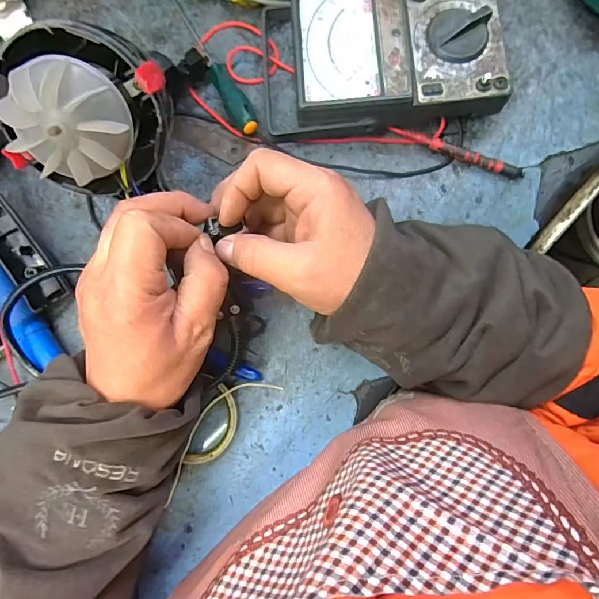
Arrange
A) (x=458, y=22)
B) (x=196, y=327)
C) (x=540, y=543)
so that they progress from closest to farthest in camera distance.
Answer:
(x=540, y=543)
(x=196, y=327)
(x=458, y=22)

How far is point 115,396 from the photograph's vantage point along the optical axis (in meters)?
0.261

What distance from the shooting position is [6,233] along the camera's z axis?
37.1 centimetres

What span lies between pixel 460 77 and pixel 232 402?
309 mm

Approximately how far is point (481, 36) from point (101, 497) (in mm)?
413

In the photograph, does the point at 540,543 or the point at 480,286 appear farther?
the point at 480,286

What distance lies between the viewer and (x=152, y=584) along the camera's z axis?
0.348 m

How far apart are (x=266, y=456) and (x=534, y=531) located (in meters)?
0.209

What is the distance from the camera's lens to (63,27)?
0.222 meters

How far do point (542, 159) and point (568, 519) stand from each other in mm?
284

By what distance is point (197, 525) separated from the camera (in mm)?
351

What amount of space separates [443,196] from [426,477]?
0.233m

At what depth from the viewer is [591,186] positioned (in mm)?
383

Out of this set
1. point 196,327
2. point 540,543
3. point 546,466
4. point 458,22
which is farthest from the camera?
point 458,22

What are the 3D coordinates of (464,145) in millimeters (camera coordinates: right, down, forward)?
(141, -131, 367)

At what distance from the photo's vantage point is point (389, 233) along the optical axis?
0.857ft

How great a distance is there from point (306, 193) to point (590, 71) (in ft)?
0.975

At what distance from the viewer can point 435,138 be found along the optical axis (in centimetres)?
35.8

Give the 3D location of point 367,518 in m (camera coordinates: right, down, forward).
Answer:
(0.030, 0.095, 0.191)

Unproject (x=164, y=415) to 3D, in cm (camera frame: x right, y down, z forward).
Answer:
(-7.8, 6.7, 25.8)

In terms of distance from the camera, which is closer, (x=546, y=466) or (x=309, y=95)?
(x=546, y=466)

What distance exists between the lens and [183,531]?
0.351 meters

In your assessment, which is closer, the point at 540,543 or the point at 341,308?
the point at 540,543
